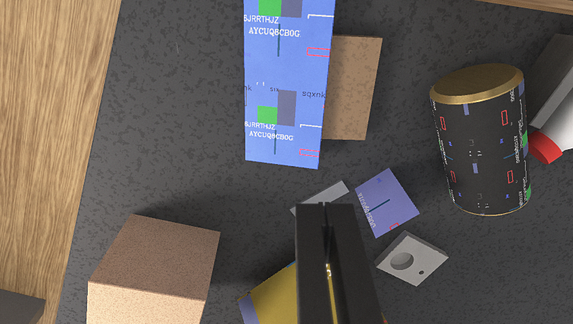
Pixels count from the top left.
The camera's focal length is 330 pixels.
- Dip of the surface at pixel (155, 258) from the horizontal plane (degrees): 90
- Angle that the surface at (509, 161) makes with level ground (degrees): 5
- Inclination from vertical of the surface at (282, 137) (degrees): 77
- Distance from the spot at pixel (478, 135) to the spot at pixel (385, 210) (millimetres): 97
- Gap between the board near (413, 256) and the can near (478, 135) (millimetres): 67
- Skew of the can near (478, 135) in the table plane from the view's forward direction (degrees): 18
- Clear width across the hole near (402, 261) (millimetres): 28
